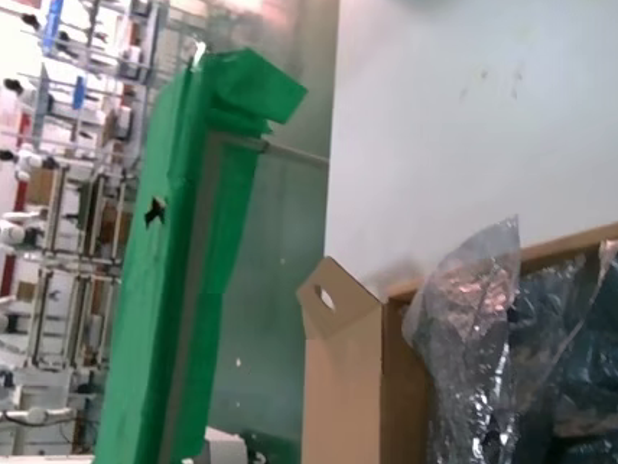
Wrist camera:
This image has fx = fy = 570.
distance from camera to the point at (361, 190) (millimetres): 500
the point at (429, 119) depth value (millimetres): 427
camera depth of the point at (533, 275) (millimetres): 258
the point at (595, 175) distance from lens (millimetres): 280
